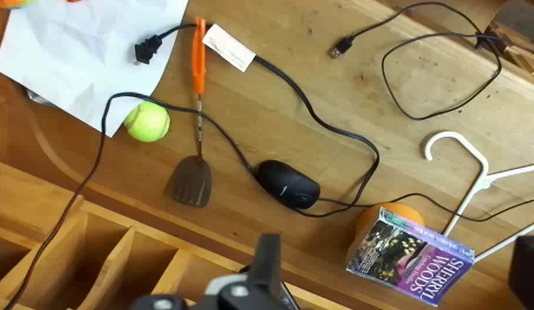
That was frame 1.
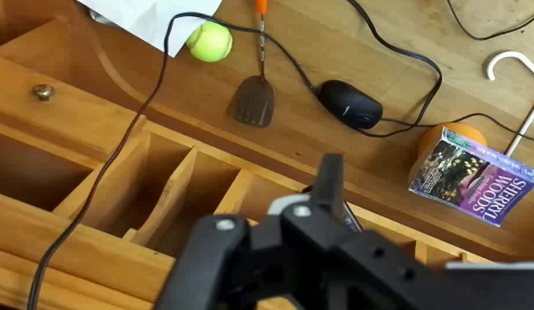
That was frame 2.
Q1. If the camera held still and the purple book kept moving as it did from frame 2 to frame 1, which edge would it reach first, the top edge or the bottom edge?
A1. the bottom edge

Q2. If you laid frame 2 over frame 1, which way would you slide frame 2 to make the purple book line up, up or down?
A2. down

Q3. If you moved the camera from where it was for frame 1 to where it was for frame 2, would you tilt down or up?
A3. down

